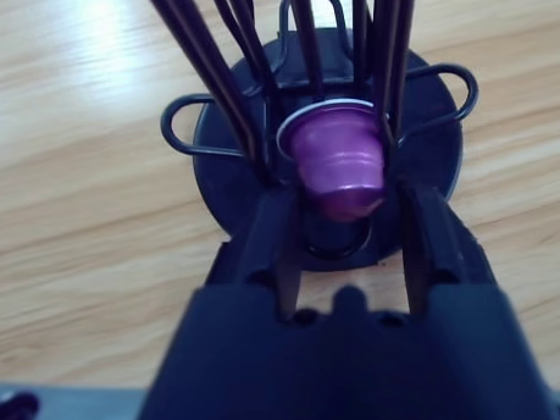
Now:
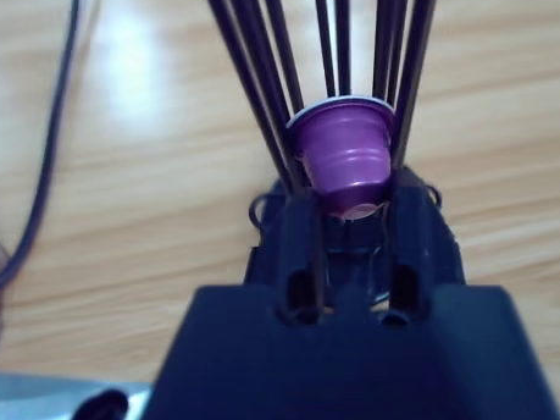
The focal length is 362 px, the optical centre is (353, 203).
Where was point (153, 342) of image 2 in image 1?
[40, 336]
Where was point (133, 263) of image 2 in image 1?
[10, 221]
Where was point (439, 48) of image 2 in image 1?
out of view
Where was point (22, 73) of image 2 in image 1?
out of view
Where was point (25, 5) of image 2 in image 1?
out of view
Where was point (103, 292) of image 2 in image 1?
out of view
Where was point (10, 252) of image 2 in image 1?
out of view
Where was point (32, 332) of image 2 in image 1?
out of view
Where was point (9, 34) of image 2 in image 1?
out of view
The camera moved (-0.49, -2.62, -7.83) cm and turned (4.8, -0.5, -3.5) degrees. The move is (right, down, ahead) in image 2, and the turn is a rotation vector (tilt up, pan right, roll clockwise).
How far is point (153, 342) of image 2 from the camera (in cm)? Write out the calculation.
Match in image 1: (40, 336)
Lens distortion: small
With the camera's turn undone = (40, 336) rotated by (-4.8, 0.5, 3.5) degrees = (27, 350)
Parallax in x = 27 − 153 = -126 px
Pixels from centre = 27 − 353 = -326 px
Depth = (focal length × move right − pixels from centre × move ahead) ÷ parallax = (362 × (-0.49) − (-326) × (-7.83)) ÷ (-126) = (-177.38 − 2552.58) ÷ (-126) = -2729.96 ÷ (-126) = 21.7 cm
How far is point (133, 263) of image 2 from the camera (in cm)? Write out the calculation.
Match in image 1: (10, 221)
Lens distortion: small
With the camera's turn undone = (10, 221) rotated by (-4.8, 0.5, 3.5) degrees = (13, 230)
Parallax in x = 13 − 133 = -120 px
Pixels from centre = 13 − 353 = -340 px
Depth = (focal length × move right − pixels from centre × move ahead) ÷ parallax = (362 × (-0.49) − (-340) × (-7.83)) ÷ (-120) = (-177.38 − 2662.2) ÷ (-120) = -2839.58 ÷ (-120) = 23.7 cm
